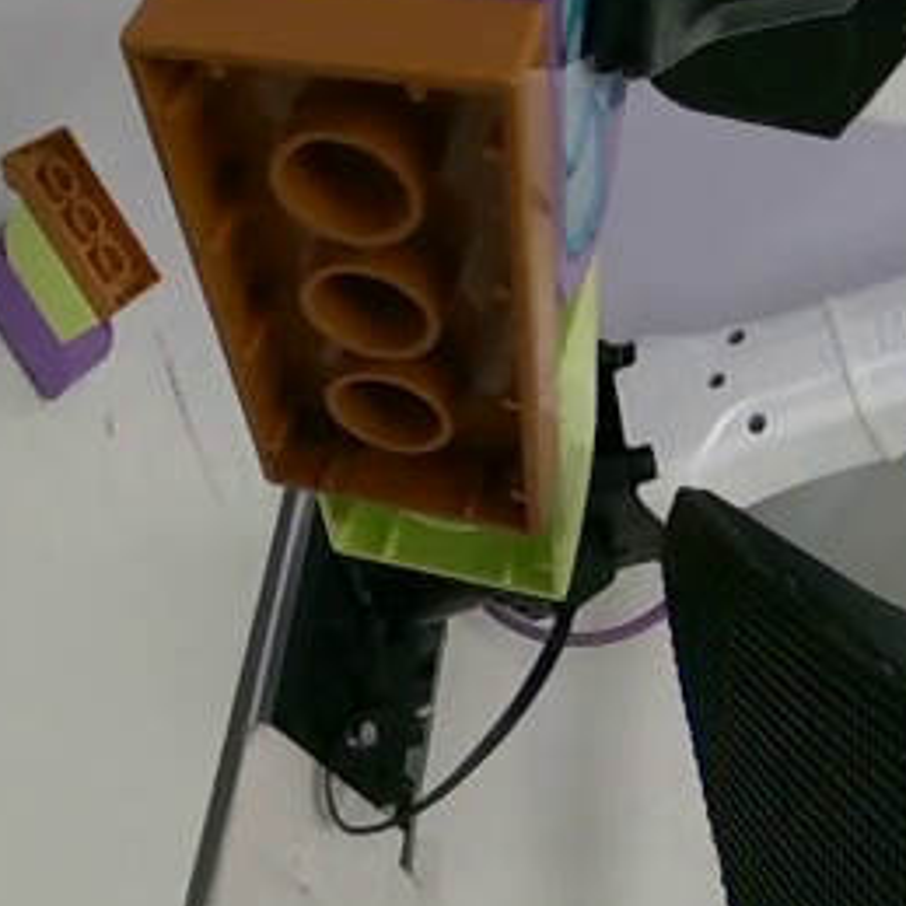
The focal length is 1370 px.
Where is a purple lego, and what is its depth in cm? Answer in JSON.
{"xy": [50, 358], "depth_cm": 48.0}
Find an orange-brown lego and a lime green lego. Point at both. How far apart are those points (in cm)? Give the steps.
Orange-brown lego: at (355, 131), depth: about 10.9 cm
Lime green lego: at (36, 260), depth: about 46.1 cm
Gap in the image plane: about 10.4 cm
Depth gap = 46.1 - 10.9 = 35.2 cm
Distance = sqrt(gap in the image plane^2 + depth gap^2) = sqrt(10.4^2 + 35.2^2) = 36.7 cm
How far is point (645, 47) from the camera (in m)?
0.12
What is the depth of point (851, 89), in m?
0.32
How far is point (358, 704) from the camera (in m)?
0.55
